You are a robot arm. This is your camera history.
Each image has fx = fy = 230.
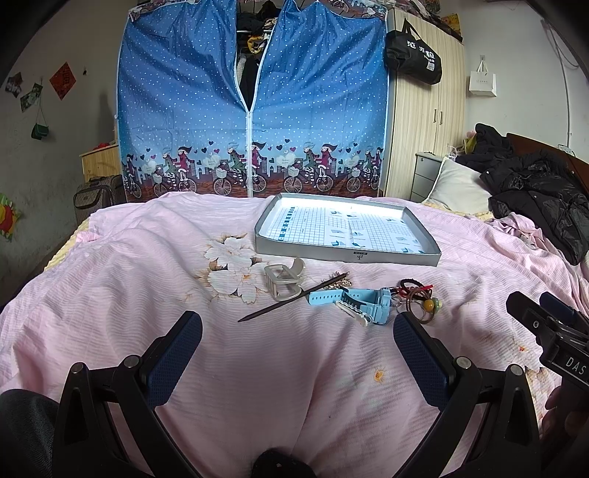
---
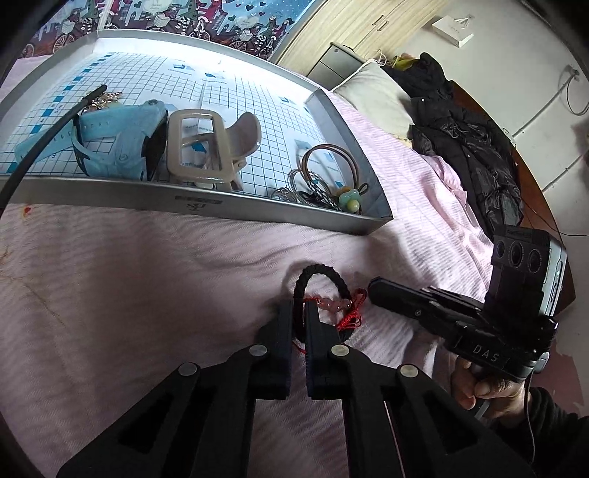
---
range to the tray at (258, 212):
12.4 cm
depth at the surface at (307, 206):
13.1 cm
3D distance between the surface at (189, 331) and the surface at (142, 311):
2.3 cm
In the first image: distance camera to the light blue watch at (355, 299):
27.6 cm
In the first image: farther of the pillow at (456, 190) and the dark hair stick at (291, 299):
The pillow
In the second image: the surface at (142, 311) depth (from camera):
7.7 cm
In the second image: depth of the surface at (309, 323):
9.5 cm
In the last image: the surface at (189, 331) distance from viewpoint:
8.6 cm
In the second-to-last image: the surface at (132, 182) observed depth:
98.7 cm
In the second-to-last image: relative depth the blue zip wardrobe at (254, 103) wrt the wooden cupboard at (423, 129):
-21.5 cm
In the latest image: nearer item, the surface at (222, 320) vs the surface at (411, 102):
The surface at (222, 320)
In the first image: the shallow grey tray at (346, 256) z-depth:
37.5 cm
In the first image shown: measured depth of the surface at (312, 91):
93.7 cm
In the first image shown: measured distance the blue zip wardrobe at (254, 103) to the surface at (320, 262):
95.1 cm
